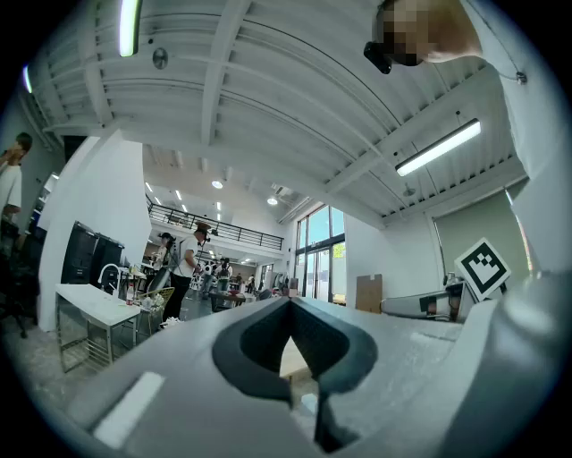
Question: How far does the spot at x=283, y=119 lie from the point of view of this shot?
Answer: 1.22 metres

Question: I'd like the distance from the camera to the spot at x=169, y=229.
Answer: 5.02 metres

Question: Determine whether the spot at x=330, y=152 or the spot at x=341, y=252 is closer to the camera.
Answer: the spot at x=330, y=152

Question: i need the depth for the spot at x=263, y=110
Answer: 1.13 metres

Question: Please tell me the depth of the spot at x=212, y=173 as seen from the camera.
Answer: 6.37 metres

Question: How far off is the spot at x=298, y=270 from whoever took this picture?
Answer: 6.18 metres

